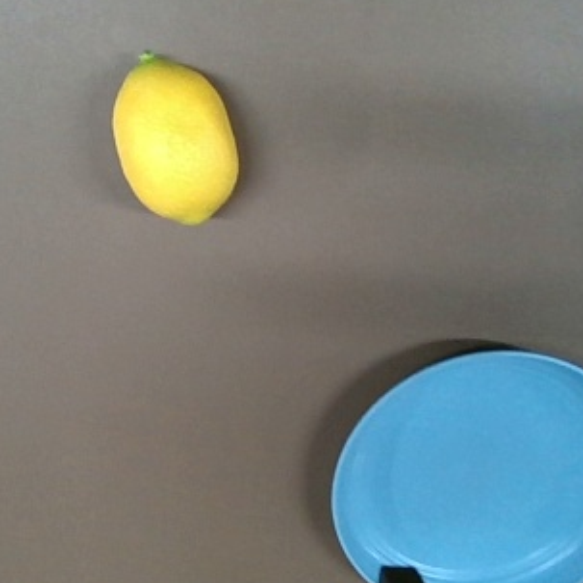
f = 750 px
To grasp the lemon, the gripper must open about 2.4 in.
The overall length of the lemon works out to 3.7 in.
